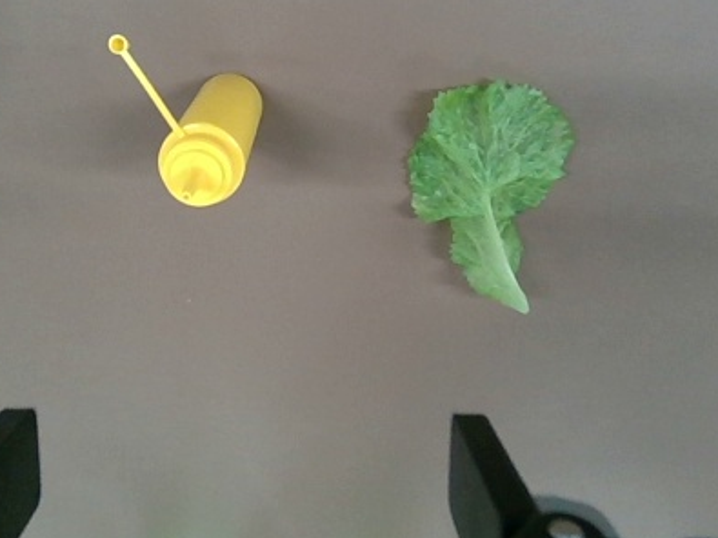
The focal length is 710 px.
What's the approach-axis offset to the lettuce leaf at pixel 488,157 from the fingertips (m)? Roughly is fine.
0.34 meters ahead.
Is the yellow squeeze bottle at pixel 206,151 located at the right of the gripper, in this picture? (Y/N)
N
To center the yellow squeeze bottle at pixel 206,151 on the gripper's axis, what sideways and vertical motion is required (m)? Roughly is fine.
Go 0.04 meters to the left and 0.05 meters up.
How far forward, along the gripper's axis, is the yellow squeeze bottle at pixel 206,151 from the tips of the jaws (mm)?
216 millimeters.
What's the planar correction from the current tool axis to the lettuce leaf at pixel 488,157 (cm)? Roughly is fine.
To line the gripper up with the lettuce leaf at pixel 488,157 in its own frame, it should move 15 centimeters to the right and 3 centimeters up.
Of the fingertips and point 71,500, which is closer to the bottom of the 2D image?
Point 71,500 is nearer the bottom of the 2D image than the fingertips.
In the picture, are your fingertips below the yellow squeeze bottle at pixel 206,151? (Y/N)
Y.
